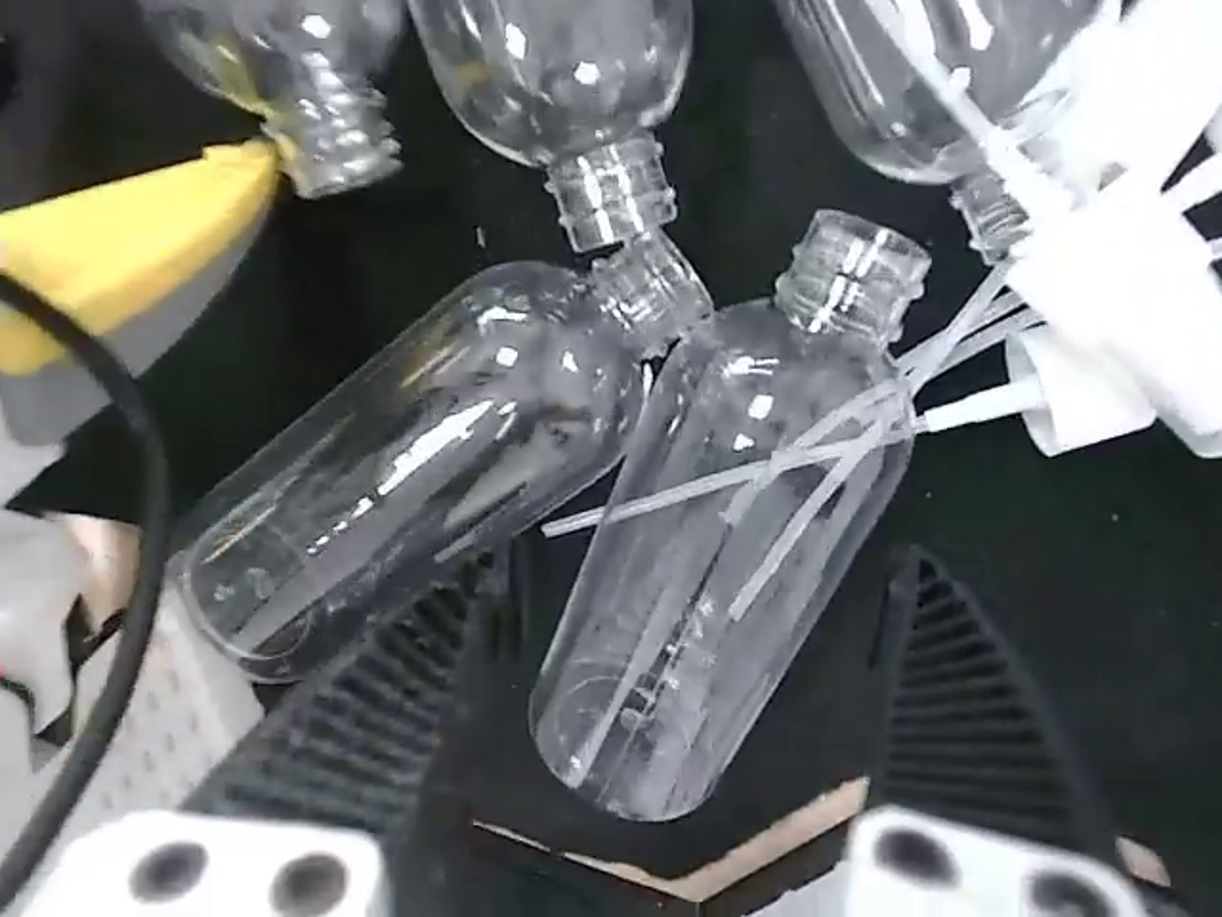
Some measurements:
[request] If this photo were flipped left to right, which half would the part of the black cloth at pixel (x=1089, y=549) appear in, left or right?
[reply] left
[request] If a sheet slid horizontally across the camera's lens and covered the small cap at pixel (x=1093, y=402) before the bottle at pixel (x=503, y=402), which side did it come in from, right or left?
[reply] right
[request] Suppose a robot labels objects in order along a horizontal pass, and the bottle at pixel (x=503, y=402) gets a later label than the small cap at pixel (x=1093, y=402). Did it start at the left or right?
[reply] right
